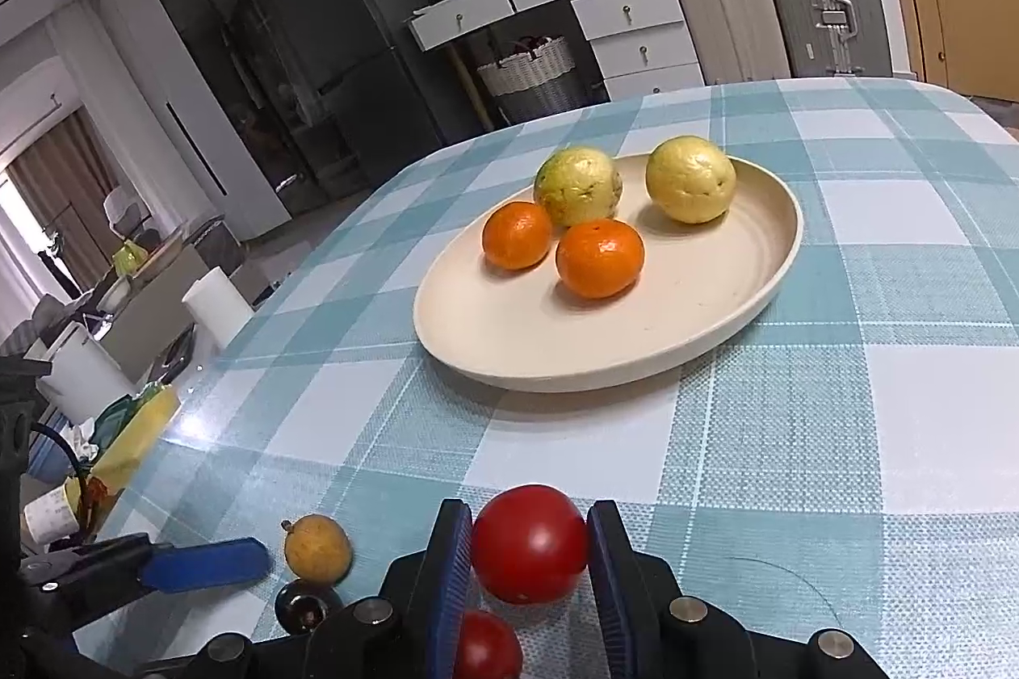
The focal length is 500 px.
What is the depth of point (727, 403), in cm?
18.7
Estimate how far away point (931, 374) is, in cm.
15.3
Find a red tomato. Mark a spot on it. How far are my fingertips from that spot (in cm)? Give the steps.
Where the fingertips would meet: at (531, 532), depth ≈ 12.9 cm
Red tomato: at (530, 542), depth ≈ 10.9 cm
Ahead = object depth − fingertip depth = 10.9 − 12.9 = -2.0 cm
Right of the fingertips ≈ 0.0 cm
Down from the fingertips ≈ -0.3 cm
Total distance = √(ahead² + right² + down²) = √((-2.0)² + 0.0² + (-0.3)²) = 2.0 cm
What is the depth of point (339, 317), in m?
0.380
